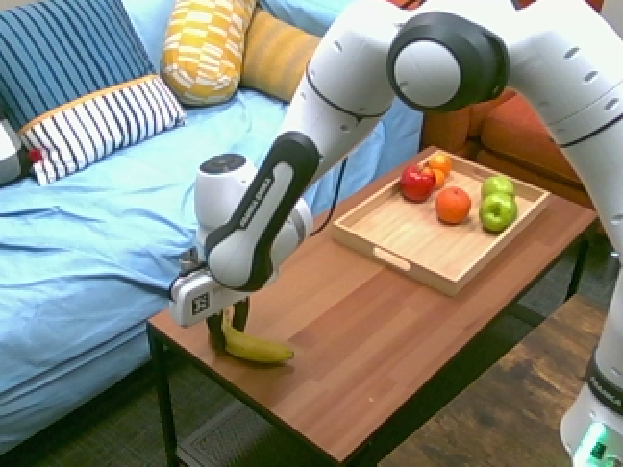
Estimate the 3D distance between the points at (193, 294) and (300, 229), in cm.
20.3
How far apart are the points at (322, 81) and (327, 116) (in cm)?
4.1
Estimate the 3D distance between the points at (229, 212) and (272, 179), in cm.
16.6
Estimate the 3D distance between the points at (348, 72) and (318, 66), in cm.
4.9
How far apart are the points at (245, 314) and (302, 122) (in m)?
0.443
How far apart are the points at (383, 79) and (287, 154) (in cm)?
14.6
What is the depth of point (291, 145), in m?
0.920
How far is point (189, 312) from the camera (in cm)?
115.7
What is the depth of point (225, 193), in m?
1.075
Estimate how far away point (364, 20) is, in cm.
85.4
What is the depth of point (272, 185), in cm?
94.6
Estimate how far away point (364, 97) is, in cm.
89.0
